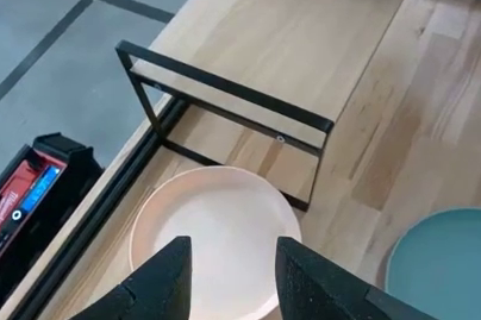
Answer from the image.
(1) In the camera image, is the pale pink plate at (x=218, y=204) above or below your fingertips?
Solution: Above
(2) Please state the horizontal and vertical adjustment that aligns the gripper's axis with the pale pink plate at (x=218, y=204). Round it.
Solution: 1 cm to the right / 12 cm down
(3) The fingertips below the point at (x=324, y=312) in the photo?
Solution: No
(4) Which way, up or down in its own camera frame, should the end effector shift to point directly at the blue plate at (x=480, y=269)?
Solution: Down
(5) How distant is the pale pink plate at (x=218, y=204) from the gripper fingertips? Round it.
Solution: 35 cm
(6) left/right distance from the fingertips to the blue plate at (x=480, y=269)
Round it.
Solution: 27 cm to the right
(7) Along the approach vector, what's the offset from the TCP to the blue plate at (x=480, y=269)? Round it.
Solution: 24 cm
